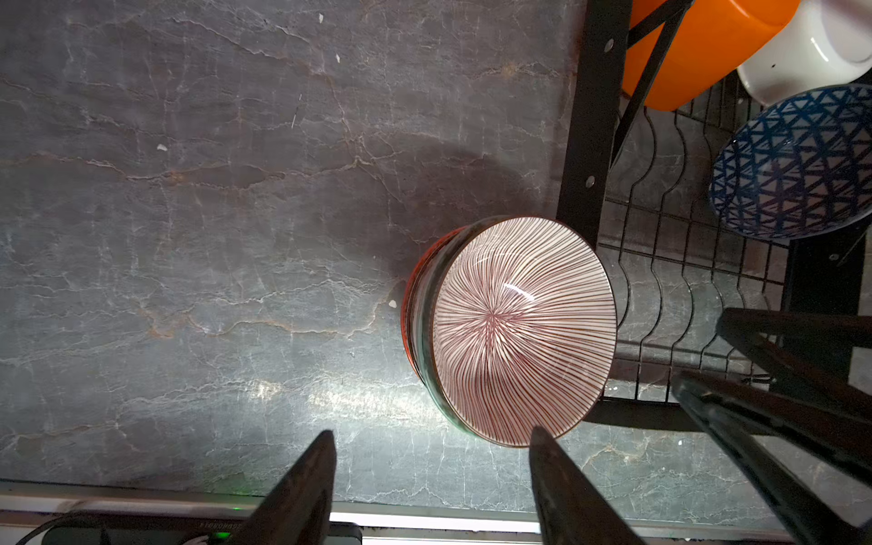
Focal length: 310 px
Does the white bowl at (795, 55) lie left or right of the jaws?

right

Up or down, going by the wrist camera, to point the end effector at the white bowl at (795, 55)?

up

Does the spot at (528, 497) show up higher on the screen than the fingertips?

no

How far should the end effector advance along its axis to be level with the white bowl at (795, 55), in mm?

242

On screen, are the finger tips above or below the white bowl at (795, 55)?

below

